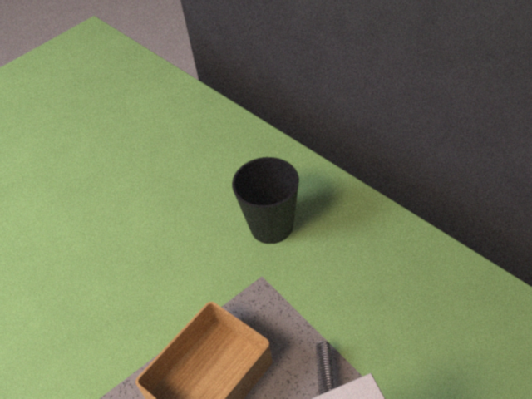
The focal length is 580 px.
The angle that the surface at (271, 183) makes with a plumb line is 8°.
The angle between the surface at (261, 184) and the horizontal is 82°.
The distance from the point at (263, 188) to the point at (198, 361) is 8.8 in.
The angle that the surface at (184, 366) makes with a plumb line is 90°.
